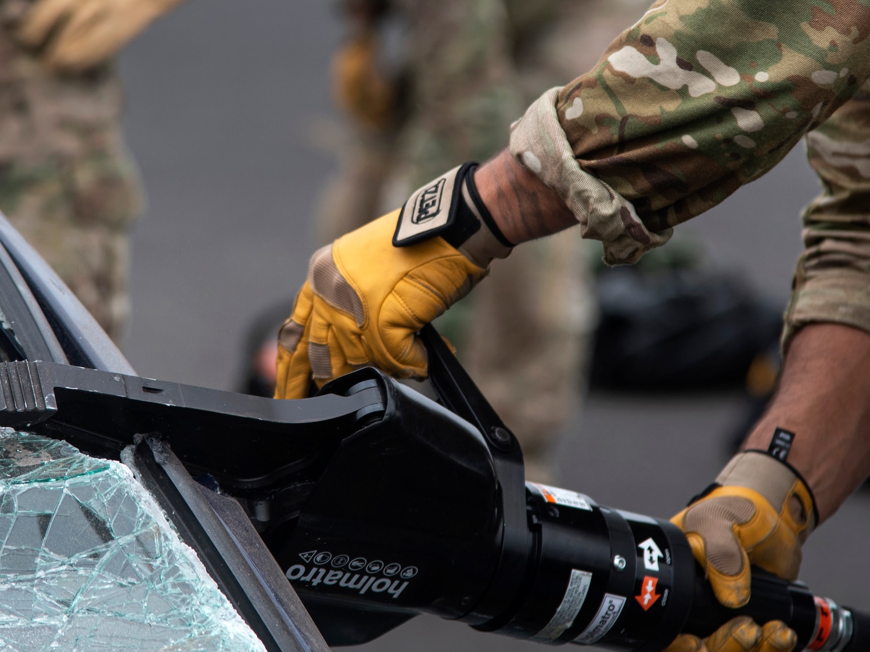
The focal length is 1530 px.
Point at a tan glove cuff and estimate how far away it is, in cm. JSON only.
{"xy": [453, 217], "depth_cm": 110.2}
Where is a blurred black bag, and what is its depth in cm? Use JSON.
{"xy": [677, 330], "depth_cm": 286.6}
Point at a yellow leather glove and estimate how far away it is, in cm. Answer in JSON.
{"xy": [727, 554], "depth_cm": 109.4}
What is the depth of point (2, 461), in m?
0.89
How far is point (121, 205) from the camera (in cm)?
197.8
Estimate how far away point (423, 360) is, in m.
1.12
